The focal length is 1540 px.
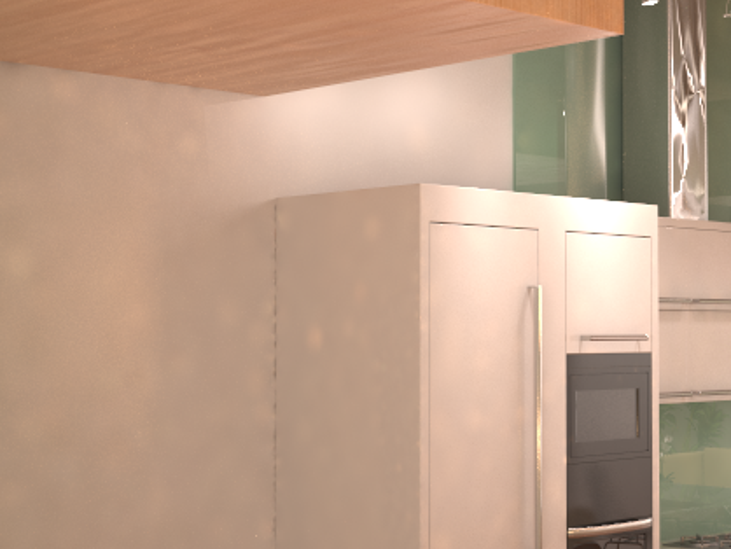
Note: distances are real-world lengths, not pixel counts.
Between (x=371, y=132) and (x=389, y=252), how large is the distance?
0.86m

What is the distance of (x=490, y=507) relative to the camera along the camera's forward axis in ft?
16.2

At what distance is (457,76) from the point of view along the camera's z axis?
5918mm

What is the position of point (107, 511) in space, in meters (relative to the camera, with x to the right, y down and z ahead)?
(-0.79, 0.73, 4.87)

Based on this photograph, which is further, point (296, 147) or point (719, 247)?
point (719, 247)

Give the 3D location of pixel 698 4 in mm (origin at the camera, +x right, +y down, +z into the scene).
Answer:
(1410, -1145, 6444)

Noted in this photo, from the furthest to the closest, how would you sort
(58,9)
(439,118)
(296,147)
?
(439,118) > (296,147) > (58,9)

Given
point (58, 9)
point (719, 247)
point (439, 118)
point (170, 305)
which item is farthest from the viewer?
point (719, 247)

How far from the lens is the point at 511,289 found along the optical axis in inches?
199

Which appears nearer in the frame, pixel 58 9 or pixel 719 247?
pixel 58 9

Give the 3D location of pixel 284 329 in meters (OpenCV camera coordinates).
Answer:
(-0.27, 0.19, 5.27)

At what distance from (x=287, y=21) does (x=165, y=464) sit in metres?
1.66

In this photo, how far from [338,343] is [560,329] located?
0.76m

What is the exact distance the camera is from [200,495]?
5.09 meters

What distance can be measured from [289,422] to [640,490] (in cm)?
129

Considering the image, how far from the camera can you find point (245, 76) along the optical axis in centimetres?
489

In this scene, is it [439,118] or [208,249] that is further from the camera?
[439,118]

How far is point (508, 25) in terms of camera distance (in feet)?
13.2

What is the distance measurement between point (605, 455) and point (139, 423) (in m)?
1.60

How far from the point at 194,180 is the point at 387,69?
798 millimetres

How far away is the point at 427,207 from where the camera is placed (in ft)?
15.8

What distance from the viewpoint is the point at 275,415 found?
17.4 ft

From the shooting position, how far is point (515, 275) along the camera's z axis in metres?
5.05
